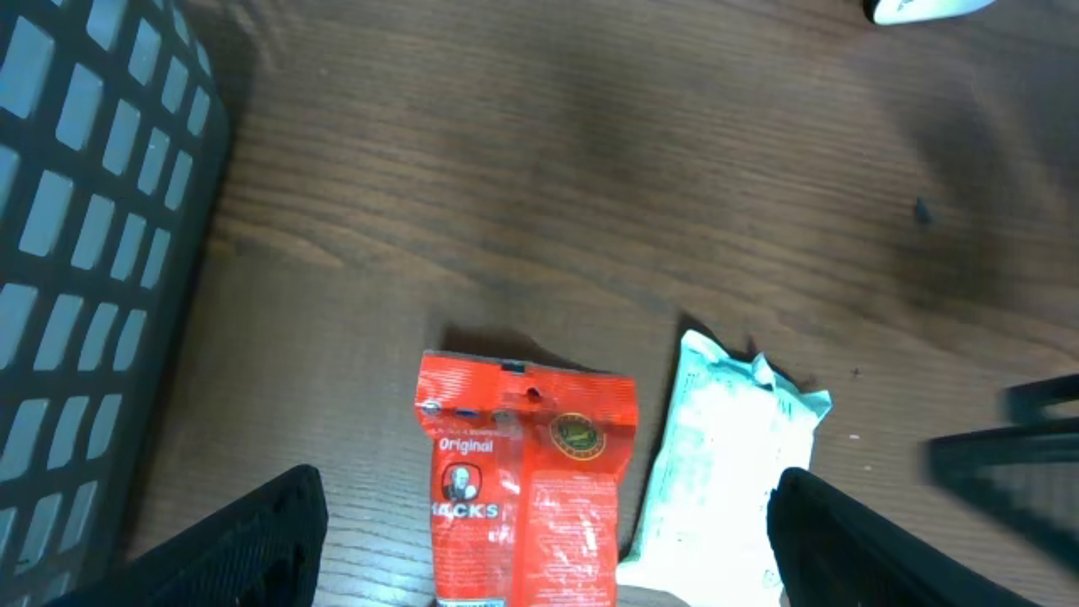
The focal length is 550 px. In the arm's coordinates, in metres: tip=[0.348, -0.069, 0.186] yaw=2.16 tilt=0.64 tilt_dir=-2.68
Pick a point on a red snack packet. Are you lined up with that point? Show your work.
Red snack packet: at (530, 424)
Spot straight below the gripper: (506, 438)
Gap right in the picture ~ 0.012 m
Gap up in the picture ~ 0.007 m
Picture right, in the arm's axes = (cos(yaw), sin(yaw)) = (cos(2.16), sin(2.16)) = (-0.556, 0.831)
Picture up, in the arm's axes = (-sin(yaw), cos(yaw)) = (-0.831, -0.556)
Move = gap right * picture right + gap up * picture up = 0.012 * (-0.556, 0.831) + 0.007 * (-0.831, -0.556) = (-0.012, 0.006) m
New position = tip + move = (0.348, -0.069) + (-0.012, 0.006) = (0.336, -0.063) m
Length of the move = sqrt((-0.012)**2 + 0.006**2) = 0.013 m
Lined up (within 0.02 m)? 0.013 < 0.02, so yes
